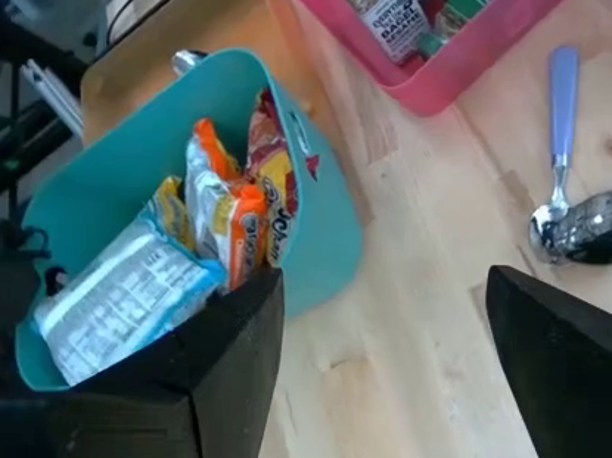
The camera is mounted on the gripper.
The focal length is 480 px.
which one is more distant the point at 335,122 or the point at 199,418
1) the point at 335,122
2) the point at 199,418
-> 1
